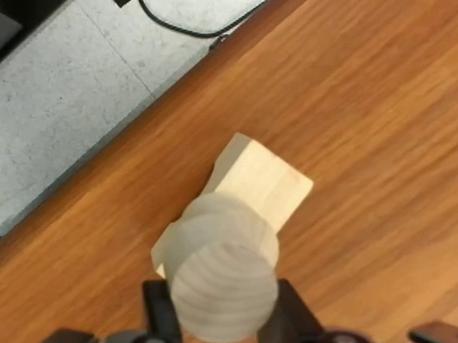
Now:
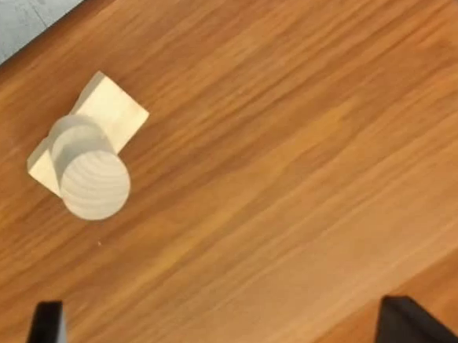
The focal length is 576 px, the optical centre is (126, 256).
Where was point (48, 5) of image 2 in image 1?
[148, 68]
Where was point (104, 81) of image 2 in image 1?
[250, 143]
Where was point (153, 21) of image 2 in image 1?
[313, 60]
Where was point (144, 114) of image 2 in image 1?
[307, 180]
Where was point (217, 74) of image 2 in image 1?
[402, 120]
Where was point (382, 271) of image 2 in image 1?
out of view
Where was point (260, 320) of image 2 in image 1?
out of view
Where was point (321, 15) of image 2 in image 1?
out of view
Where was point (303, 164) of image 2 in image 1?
out of view
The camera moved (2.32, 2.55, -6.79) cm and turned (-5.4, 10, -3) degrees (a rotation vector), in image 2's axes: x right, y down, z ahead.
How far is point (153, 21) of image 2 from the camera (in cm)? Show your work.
Same point in image 1: (313, 60)
Lens distortion: small
Corrected for the turn = (313, 60) rotated by (5.4, -10, 3) degrees = (223, 15)
Parallax in x = 223 - 153 = 70 px
Pixels from centre = 223 - 126 = 97 px
Depth = (focal length * move right - pixels from centre * move ahead) / parallax = (576 * 2.32 - 97 * (-6.79)) / 70 = (1336.32 - (-658.63)) / 70 = 1994.95 / 70 = 28.5 cm
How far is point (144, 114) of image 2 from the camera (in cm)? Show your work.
Same point in image 1: (307, 180)
Lens distortion: small
Corrected for the turn = (307, 180) rotated by (5.4, -10, 3) degrees = (208, 135)
Parallax in x = 208 - 144 = 64 px
Pixels from centre = 208 - 126 = 82 px
Depth = (focal length * move right - pixels from centre * move ahead) / parallax = (576 * 2.32 - 82 * (-6.79)) / 64 = (1336.32 - (-556.78)) / 64 = 1893.1 / 64 = 29.6 cm
